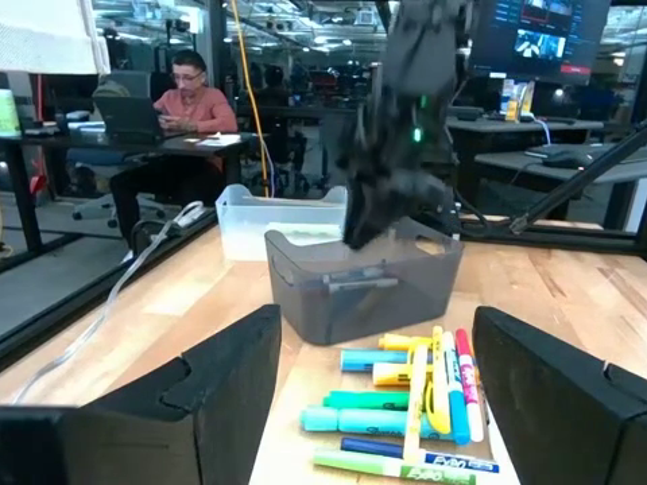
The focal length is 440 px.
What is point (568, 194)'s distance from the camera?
0.709 meters

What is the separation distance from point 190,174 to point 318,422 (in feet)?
8.119

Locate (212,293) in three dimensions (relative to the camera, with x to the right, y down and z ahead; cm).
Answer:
(-13.3, 6.1, 52.9)

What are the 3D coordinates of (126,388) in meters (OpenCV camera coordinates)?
(-0.029, 0.021, 0.064)

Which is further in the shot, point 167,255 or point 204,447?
point 167,255

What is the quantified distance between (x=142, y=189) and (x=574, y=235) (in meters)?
2.399

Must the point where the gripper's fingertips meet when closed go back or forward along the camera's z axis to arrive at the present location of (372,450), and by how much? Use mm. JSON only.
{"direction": "forward", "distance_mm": 184}

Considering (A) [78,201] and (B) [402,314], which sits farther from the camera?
(A) [78,201]

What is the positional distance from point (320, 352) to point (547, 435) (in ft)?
1.168

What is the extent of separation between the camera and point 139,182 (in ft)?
8.433

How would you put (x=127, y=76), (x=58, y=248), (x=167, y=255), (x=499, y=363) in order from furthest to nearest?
(x=127, y=76)
(x=58, y=248)
(x=167, y=255)
(x=499, y=363)

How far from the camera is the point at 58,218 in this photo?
347.1cm

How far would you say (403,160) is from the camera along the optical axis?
421mm

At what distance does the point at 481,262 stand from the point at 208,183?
2181mm

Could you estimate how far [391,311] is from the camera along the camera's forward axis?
447 millimetres

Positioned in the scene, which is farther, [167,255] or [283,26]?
[283,26]

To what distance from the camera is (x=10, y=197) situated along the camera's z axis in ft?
11.244

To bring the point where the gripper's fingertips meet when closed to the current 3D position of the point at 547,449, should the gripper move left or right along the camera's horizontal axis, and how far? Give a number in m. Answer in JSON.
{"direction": "right", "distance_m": 0.025}

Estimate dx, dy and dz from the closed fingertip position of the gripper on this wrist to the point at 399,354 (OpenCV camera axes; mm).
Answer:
(55, 81, 283)

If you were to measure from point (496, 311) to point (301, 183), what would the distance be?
3.526 metres

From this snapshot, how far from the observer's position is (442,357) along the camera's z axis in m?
0.366

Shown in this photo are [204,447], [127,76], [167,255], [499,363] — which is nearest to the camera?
[204,447]

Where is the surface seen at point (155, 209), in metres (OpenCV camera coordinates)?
(-1.275, -0.251, 3.365)

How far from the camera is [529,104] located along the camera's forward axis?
1502 millimetres

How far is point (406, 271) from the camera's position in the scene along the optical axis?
1.422ft

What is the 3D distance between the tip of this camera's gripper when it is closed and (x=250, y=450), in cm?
4.3

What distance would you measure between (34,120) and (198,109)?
0.918 metres
